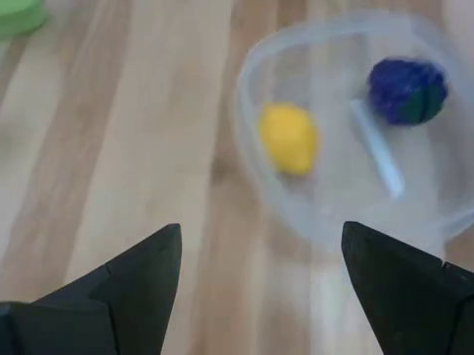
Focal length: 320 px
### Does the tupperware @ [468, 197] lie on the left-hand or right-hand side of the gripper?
right

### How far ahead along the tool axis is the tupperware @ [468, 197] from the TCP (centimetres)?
12.8

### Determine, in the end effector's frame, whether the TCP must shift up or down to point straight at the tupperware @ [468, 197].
down

